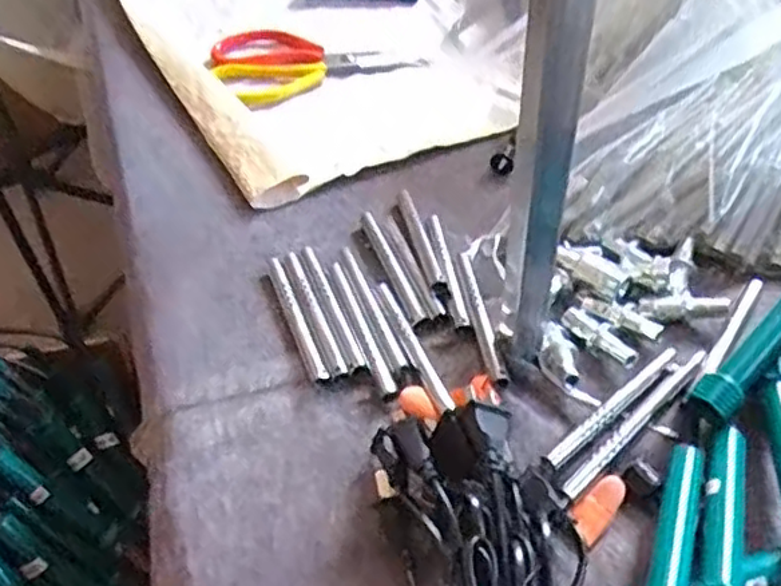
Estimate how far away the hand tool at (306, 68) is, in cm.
66.3
